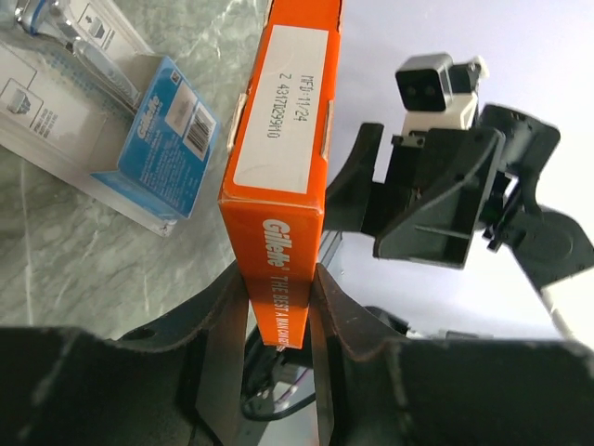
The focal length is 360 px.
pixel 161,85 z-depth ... 216 mm
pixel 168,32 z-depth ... 248 mm
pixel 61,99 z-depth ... 183 mm
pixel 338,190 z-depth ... 300 mm
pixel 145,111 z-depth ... 207 mm
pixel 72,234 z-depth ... 196 mm
